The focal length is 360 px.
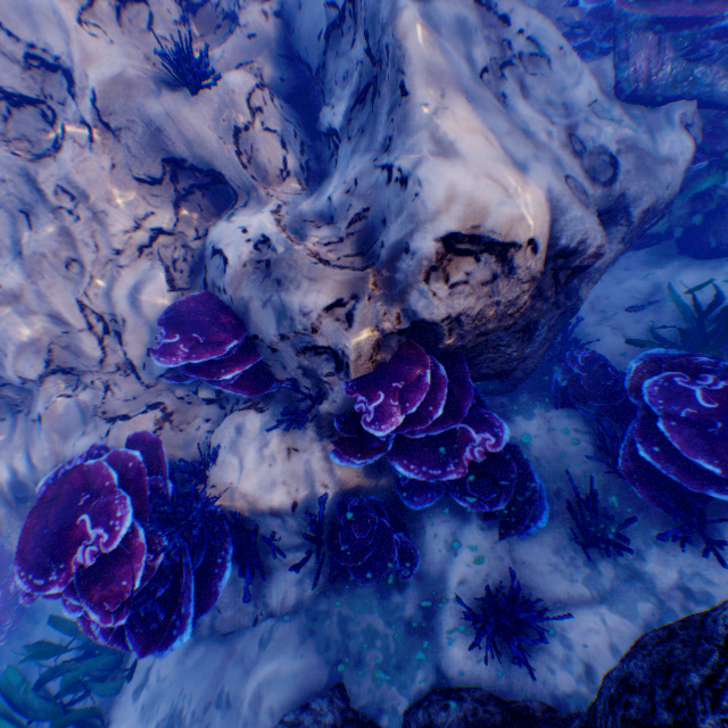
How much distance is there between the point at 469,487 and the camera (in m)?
3.31

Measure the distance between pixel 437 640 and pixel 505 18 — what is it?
5.75 metres

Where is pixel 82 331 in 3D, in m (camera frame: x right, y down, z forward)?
(-2.96, -0.34, 3.83)

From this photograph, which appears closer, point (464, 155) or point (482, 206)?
point (482, 206)

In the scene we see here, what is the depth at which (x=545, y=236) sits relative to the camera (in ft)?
9.36

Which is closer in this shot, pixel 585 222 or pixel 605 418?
pixel 585 222

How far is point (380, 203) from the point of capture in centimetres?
309

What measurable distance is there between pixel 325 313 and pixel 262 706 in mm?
3089

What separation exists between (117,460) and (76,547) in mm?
849

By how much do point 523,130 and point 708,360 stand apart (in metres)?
2.64

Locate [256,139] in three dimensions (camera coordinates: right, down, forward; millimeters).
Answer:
(-1147, -2396, 3883)

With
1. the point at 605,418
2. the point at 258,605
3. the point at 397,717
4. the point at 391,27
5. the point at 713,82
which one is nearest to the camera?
the point at 397,717

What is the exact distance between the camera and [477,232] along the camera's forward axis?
8.57 ft

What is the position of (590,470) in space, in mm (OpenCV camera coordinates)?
(2230, 1045, 3576)

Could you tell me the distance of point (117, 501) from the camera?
9.14 ft

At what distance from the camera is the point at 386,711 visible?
101 inches

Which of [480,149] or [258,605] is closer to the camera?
[480,149]

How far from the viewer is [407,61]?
279 centimetres

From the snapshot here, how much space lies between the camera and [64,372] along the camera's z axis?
3.95m

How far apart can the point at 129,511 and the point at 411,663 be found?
2.40 m

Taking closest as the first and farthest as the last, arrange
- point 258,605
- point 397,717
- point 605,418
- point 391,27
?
point 397,717 < point 391,27 < point 258,605 < point 605,418

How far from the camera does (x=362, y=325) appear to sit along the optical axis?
291 centimetres

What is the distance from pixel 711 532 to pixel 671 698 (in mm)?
2110
